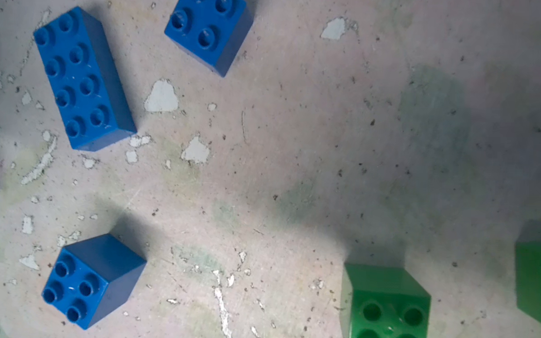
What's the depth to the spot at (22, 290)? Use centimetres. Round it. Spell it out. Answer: Nineteen centimetres.
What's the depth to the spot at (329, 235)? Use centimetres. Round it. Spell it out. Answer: Seventeen centimetres.
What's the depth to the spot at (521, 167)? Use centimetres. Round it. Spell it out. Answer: Sixteen centimetres.
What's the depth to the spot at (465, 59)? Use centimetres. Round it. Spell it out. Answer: Sixteen centimetres.
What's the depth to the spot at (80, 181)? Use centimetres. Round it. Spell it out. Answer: Nineteen centimetres.
